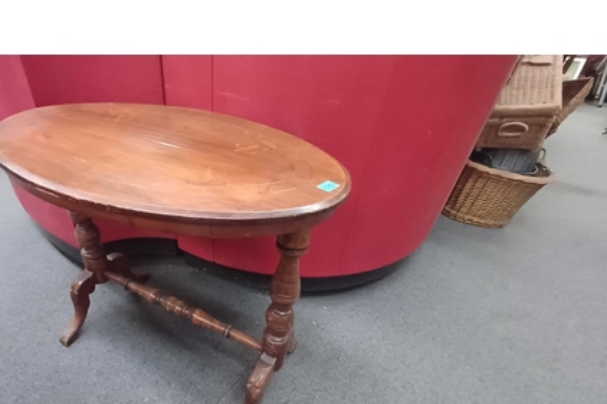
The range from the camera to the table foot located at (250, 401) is 1.1 m.
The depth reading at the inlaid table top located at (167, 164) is 0.9 m.
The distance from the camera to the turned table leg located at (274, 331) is 1.0 m.
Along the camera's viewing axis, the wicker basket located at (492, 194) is 1.8 m out.
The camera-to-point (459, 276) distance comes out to 1.6 m.
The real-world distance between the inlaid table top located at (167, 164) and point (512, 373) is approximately 1.1 m.
